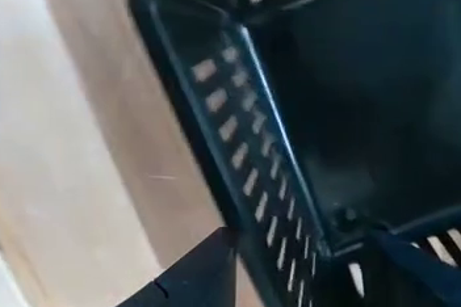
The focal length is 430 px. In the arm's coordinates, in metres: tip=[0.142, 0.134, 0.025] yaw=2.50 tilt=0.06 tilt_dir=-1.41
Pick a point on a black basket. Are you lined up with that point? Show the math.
Black basket: at (451, 105)
Going straight down, the gripper lands at: (299, 207)
Error right in the picture ≈ 0.050 m
Error up in the picture ≈ 0.029 m
Picture right, in the arm's axes = (cos(yaw), sin(yaw)) = (cos(2.50), sin(2.50)) = (-0.801, 0.598)
Picture up, in the arm's axes = (-sin(yaw), cos(yaw)) = (-0.598, -0.801)
Move = error right × picture right + error up × picture up = 0.050 × (-0.801, 0.598) + 0.029 × (-0.598, -0.801) = (-0.057, 0.007) m
Goal = tip + move = (0.142, 0.134) + (-0.057, 0.007) = (0.085, 0.141) m
Distance to move = √((-0.057)² + 0.007²) = 0.057 m
Lined up (within 0.02 m)? 0.057 ≥ 0.02, so no
